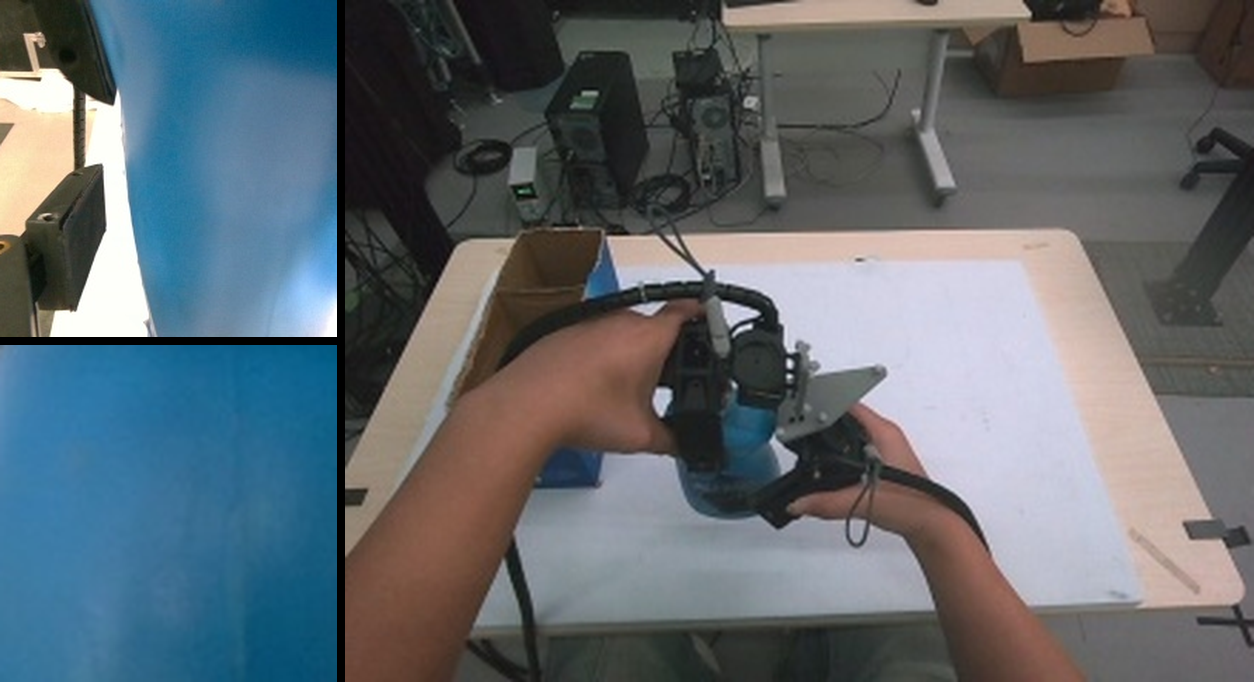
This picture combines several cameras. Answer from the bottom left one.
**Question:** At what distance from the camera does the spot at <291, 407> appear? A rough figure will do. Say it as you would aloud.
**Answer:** seven centimetres

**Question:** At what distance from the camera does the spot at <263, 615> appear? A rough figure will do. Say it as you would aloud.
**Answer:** six centimetres

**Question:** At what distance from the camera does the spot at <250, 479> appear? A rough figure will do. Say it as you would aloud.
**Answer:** seven centimetres

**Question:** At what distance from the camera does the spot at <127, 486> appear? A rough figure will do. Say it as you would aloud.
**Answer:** seven centimetres

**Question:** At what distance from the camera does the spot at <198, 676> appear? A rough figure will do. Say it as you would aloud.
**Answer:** six centimetres

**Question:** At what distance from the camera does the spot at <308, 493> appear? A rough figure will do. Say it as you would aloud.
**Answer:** seven centimetres

